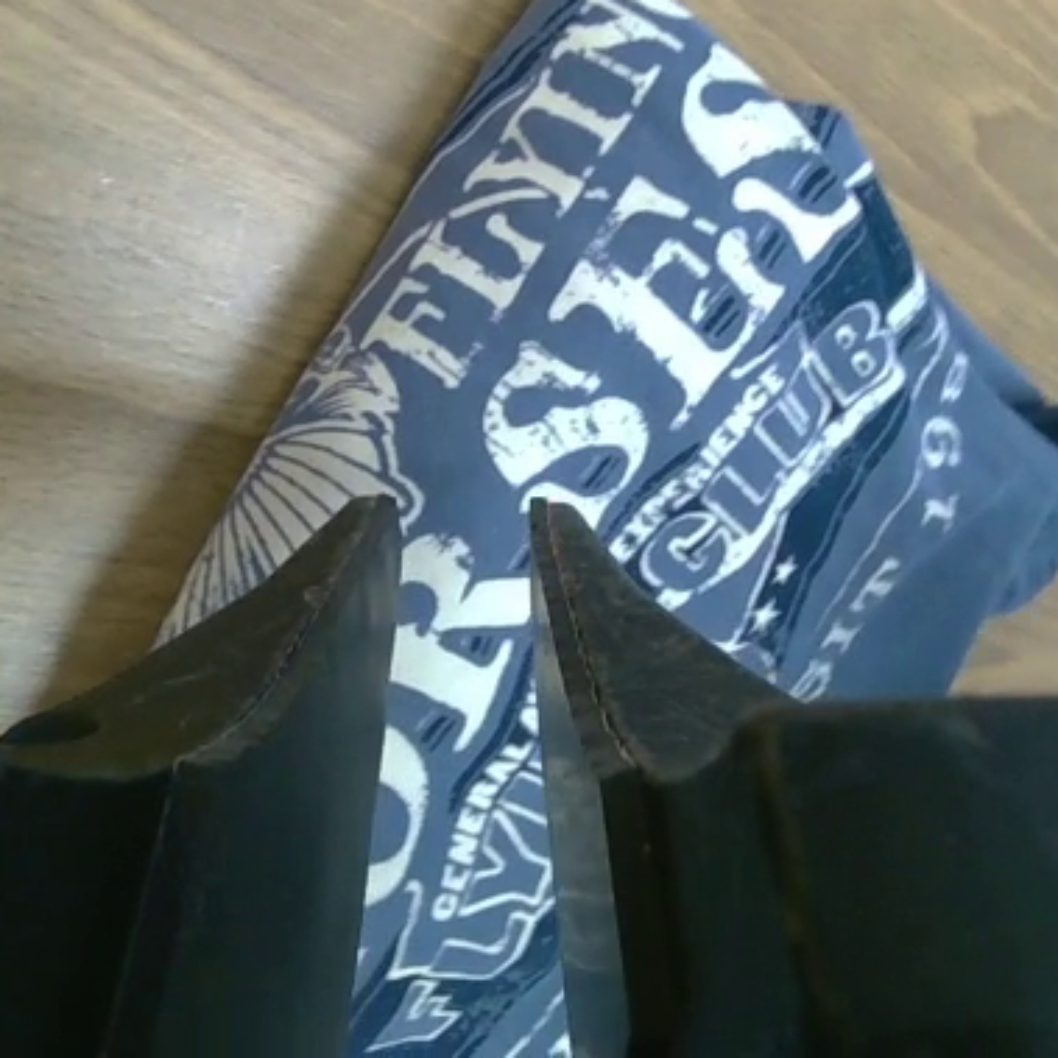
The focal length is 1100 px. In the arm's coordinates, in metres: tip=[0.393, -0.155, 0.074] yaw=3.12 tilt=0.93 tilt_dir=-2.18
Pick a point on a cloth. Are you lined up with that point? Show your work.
Cloth: at (643, 305)
Where the gripper would land if it went straight down: (338, 475)
Gap right in the image ≈ 0.055 m
Gap up in the image ≈ 0.025 m
Image right, in the arm's axes = (cos(yaw), sin(yaw)) = (cos(3.12), sin(3.12)) = (-1.000, 0.022)
Image up, in the arm's axes = (-sin(yaw), cos(yaw)) = (-0.022, -1.000)
Move = gap right * image right + gap up * image up = 0.055 * (-1.000, 0.022) + 0.025 * (-0.022, -1.000) = (-0.056, -0.024) m
Goal = tip + move = (0.393, -0.155) + (-0.056, -0.024) = (0.337, -0.179) m
Length of the move = sqrt((-0.056)^2 + (-0.024)^2) = 0.061 m
Lined up (within 0.02 m)? 0.061 >= 0.02, so no
